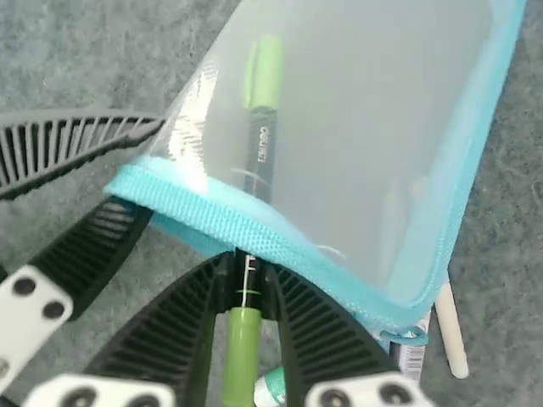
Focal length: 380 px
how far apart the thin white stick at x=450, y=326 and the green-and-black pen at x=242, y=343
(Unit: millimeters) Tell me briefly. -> Roughly 181 mm in a straight line.
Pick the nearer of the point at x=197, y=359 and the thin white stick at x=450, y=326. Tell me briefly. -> I'd say the point at x=197, y=359.
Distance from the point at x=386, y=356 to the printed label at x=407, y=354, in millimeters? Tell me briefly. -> Looks like 180 mm.
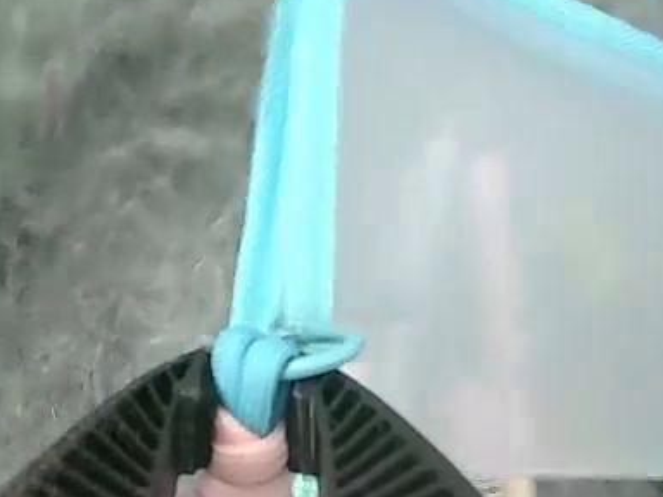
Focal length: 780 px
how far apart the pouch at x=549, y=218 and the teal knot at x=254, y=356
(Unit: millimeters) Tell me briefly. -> Roughly 127 mm in a straight line.
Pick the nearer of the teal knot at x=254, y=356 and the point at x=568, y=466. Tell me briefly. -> I'd say the teal knot at x=254, y=356.
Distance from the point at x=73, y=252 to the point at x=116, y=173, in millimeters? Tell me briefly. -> Looks like 28 mm.
